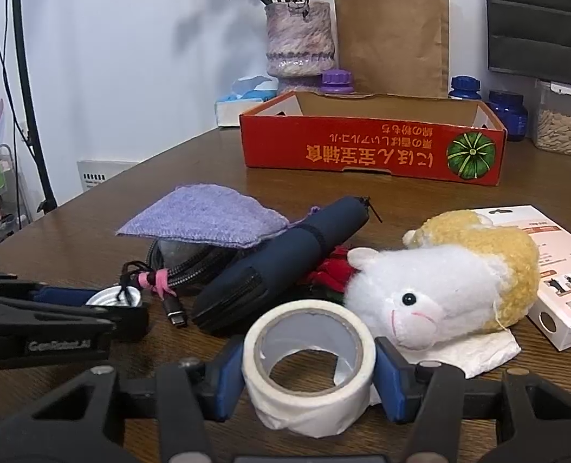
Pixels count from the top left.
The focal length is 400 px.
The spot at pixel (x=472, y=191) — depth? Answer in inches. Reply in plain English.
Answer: The camera is 16.5 inches from the spot at pixel (x=472, y=191).
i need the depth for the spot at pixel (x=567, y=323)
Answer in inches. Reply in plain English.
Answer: 7.4 inches, roughly.
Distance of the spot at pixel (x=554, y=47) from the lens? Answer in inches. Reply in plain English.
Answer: Maybe 19.0 inches.
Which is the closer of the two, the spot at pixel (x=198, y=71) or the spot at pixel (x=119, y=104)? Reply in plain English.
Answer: The spot at pixel (x=198, y=71) is the nearer one.
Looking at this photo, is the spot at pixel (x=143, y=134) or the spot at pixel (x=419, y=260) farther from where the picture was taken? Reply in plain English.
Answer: The spot at pixel (x=143, y=134).
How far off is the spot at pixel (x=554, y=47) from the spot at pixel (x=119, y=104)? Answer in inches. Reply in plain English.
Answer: Approximately 43.5 inches.
